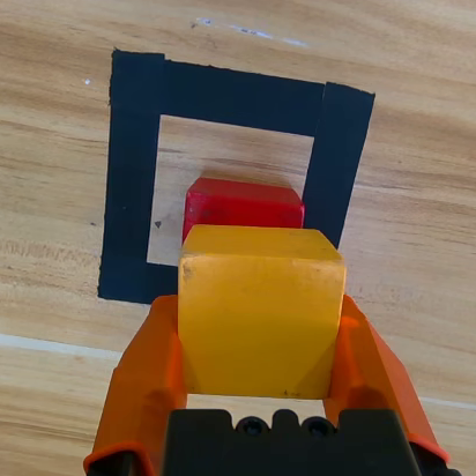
**Picture a shutter sliding down over the image from the top. Which gets covered first: the yellow cube at <260, 288> or the red cube at <216, 201>?**
the red cube

**Rotating the picture 90 degrees counterclockwise, which would sit farther left, the yellow cube at <260, 288> or the red cube at <216, 201>?**
the red cube

